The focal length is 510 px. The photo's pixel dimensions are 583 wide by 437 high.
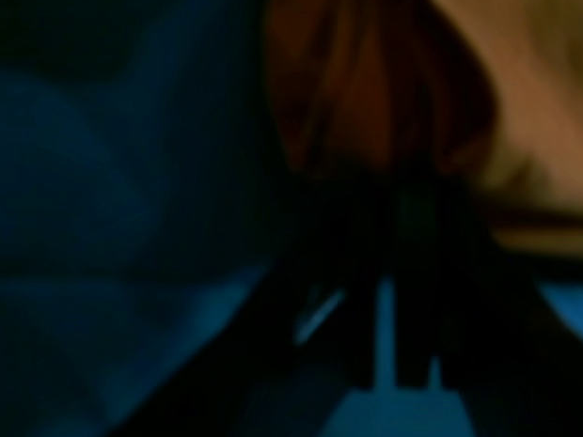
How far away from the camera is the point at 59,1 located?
11.7 cm

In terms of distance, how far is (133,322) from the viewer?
0.395 feet

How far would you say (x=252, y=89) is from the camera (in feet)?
0.416

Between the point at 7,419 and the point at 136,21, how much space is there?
86 millimetres

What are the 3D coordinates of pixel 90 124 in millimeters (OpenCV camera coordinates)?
(-40, -19, 118)

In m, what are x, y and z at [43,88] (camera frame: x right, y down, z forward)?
(-0.047, -0.025, 0.116)

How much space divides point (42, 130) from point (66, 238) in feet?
0.072

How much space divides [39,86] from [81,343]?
0.172ft

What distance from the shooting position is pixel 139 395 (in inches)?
4.75

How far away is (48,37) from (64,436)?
0.267 ft

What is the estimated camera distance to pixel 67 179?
117mm

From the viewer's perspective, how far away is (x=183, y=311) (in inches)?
4.84

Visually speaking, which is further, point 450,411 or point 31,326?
point 450,411

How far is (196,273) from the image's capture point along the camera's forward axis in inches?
4.87

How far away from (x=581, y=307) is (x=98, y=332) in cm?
14.3

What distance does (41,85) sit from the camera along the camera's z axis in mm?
116

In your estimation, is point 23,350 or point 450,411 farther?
point 450,411

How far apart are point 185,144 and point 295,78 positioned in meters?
0.029

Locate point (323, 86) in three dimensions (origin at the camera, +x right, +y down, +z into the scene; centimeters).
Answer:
(0.8, -3.1, 12.3)

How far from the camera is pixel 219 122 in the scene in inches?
4.93
